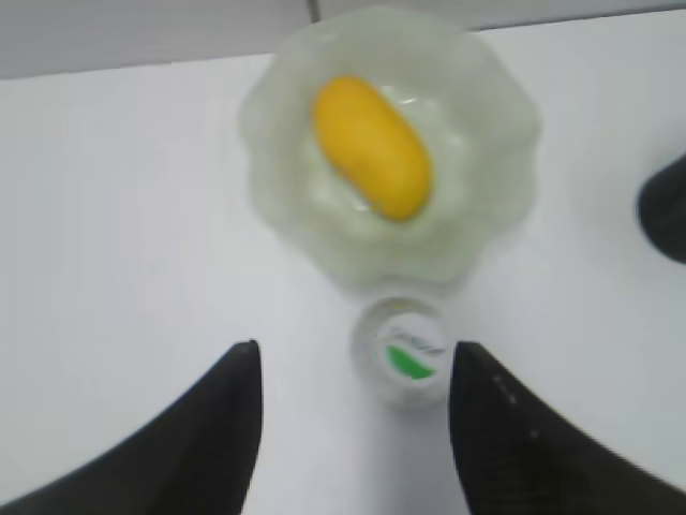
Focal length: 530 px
For alignment with the bottle cap at <412, 357>, the direction of travel is right.
The bottle cap at <412, 357> lies ahead of the gripper tips, along the gripper axis, by 9.1 inches.
